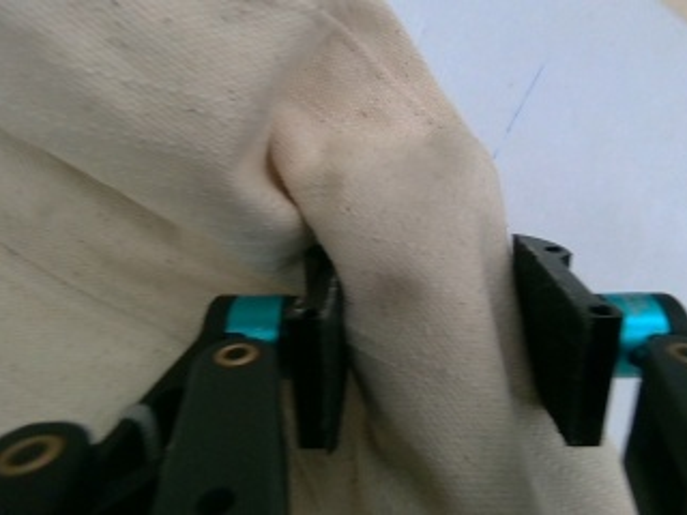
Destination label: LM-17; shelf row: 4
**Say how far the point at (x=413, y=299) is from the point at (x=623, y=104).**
10.8 centimeters

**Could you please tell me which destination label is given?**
The label is LM-17.

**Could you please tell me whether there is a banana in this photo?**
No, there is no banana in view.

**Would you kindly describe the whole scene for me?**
This is a close-up view of a two-jawed black gripper with shiny teal bands, positioned on either side of a fold of cream woven fabric. The fabric fills much of the view and is bunched and creased. A pale surface with a thin blue line on it shows at the upper right.

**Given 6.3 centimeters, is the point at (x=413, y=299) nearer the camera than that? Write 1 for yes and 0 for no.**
0

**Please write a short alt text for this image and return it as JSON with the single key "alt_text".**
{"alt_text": "Close-up of a black robotic gripper with teal bands around a fold of cream-coloured fabric"}

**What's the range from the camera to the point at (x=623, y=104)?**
13.7 centimeters

